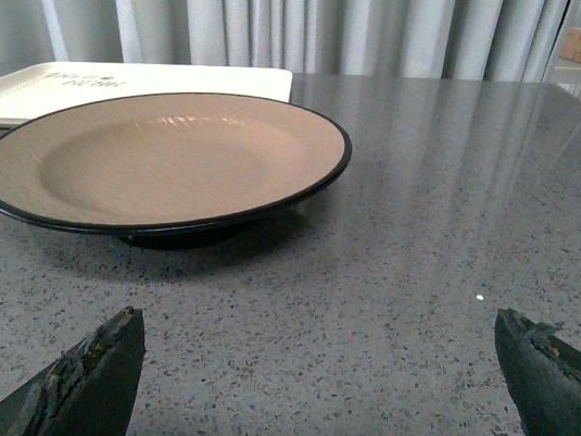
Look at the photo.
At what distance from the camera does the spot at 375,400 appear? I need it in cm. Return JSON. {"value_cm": 16.9}
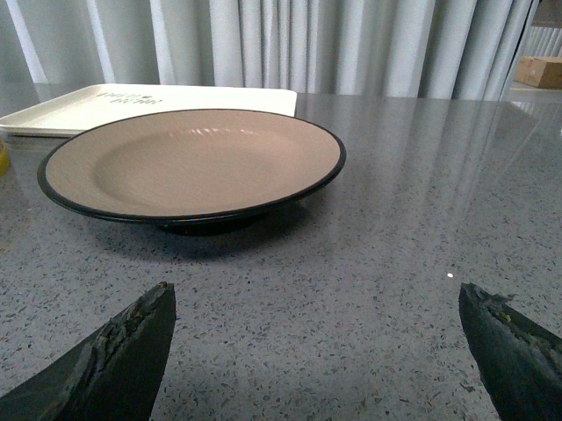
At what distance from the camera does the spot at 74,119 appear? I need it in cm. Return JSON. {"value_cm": 50.4}
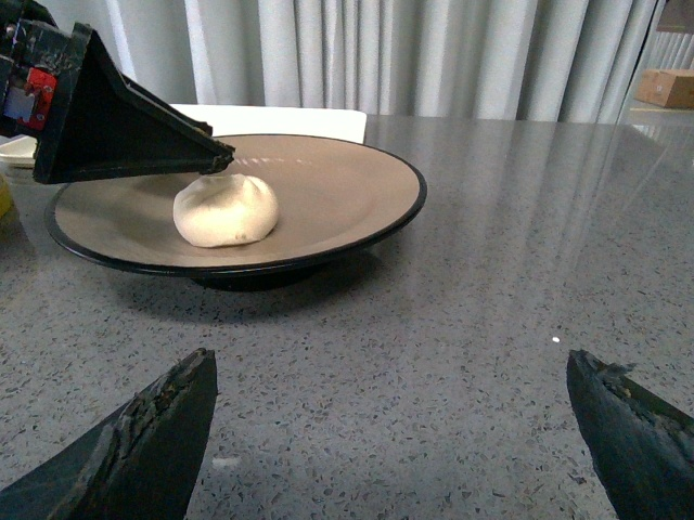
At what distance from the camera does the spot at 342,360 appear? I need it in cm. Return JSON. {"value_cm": 20.6}
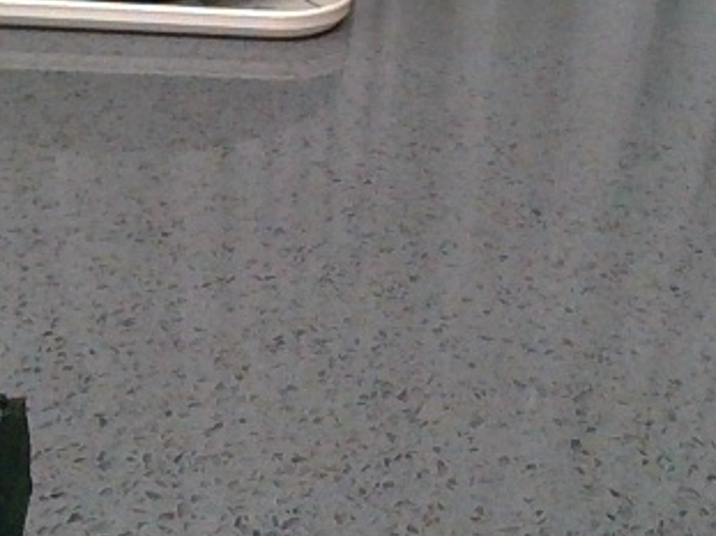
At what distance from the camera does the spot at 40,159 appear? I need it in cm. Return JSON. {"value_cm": 31.1}
